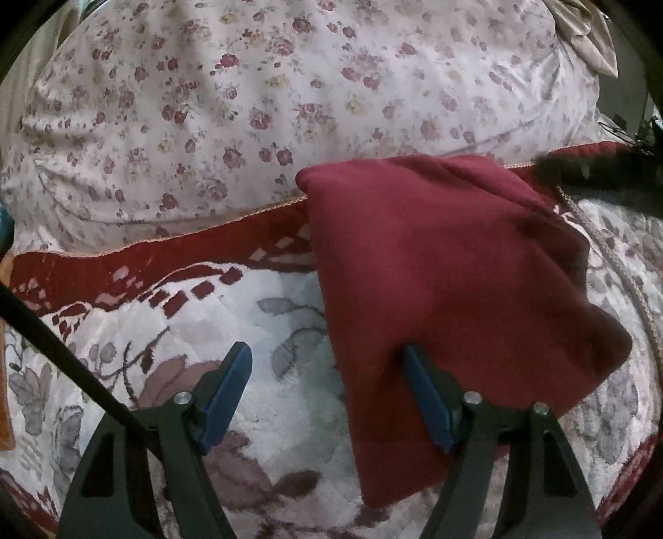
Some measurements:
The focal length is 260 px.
> camera to the big puffy bolster located at <248, 104> distance pls
In inches, please. Format: JSON
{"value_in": 10.1}
> farther from camera: the spot at <293, 304> than the spot at <360, 305>? Format: JSON
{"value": true}
> Which is farther from the spot the photo was taken from, the spot at <340, 464> or the spot at <418, 188>? Format: JSON
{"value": "spot at <418, 188>"}
> what is distance of the dark red garment located at <435, 265> to the camera
In inches, please. Format: JSON
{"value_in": 5.1}
